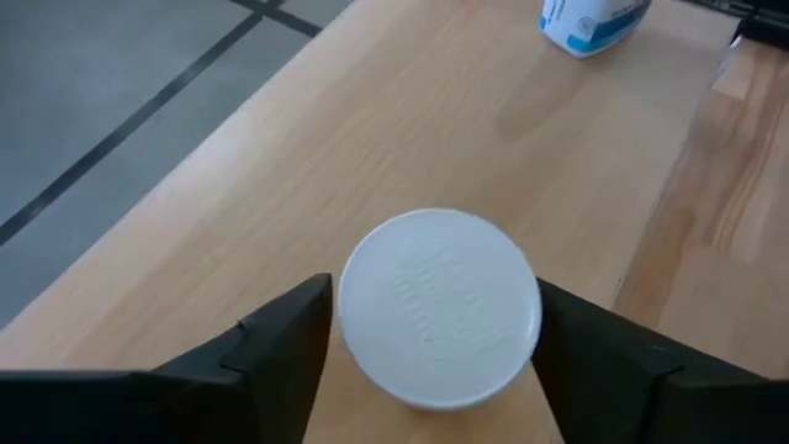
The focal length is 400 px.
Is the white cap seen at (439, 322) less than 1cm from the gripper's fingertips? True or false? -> false
